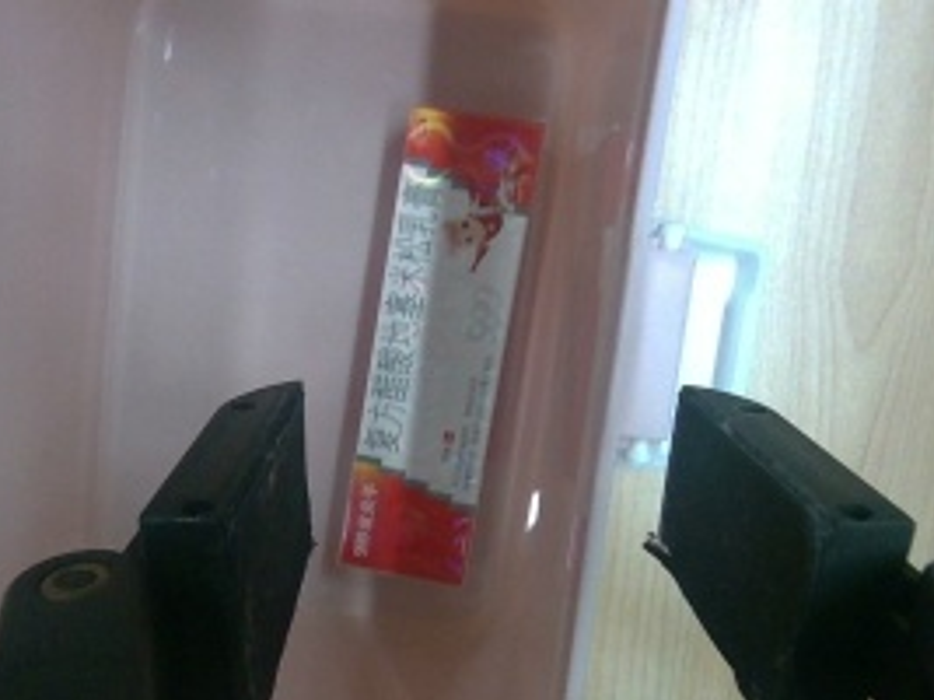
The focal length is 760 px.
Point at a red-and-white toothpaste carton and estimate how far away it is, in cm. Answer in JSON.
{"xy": [439, 344], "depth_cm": 22.8}
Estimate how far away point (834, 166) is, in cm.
24.2
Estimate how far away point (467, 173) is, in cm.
22.3
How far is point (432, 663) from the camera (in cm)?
27.0
